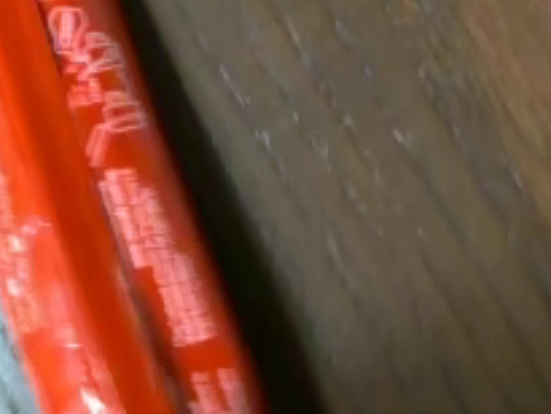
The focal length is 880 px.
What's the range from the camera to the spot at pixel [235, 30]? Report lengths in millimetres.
About 121 millimetres
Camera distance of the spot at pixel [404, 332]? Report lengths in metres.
About 0.117 metres
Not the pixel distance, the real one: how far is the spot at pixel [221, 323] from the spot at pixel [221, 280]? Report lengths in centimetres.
About 1.3 centimetres
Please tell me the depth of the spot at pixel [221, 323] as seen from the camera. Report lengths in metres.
About 0.106 metres
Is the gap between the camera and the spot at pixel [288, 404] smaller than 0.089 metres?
No
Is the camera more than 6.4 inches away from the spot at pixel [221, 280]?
No
